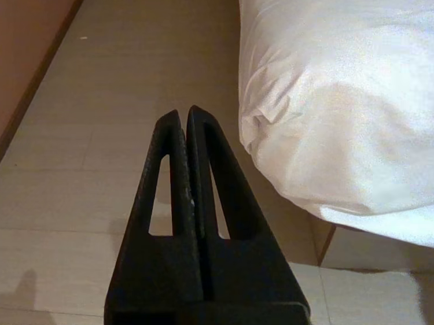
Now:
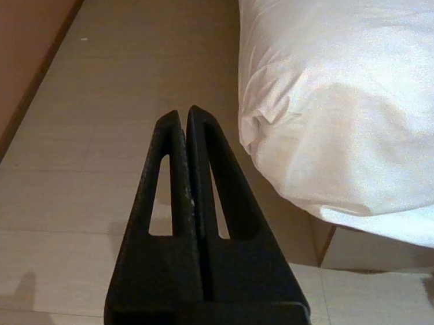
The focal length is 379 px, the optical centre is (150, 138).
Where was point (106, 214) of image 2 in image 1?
[106, 214]
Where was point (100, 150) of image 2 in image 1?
[100, 149]
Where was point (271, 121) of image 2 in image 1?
[271, 121]
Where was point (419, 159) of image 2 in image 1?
[420, 159]
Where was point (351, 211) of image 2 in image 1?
[351, 211]
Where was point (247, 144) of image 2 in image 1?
[248, 144]
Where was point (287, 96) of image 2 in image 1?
[287, 95]
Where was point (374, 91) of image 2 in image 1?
[374, 90]
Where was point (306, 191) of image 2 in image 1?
[306, 190]
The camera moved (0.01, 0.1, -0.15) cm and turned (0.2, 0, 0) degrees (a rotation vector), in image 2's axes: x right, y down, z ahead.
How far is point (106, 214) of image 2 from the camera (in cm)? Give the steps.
Match in image 1: (106, 214)
Lens distortion: small
Corrected for the turn = (106, 214) rotated by (-0.2, 0, 0) degrees = (106, 215)
Disparity in y = 215 - 214 = 1 px, too small to triangulate
Depth ≈ 94.3 cm
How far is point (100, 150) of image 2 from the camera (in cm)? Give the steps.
Match in image 1: (100, 149)
Lens distortion: small
Corrected for the turn = (100, 149) rotated by (-0.2, 0, 0) degrees = (100, 150)
Disparity in x = 100 - 100 = 0 px, too small to triangulate
Depth ≈ 109.3 cm
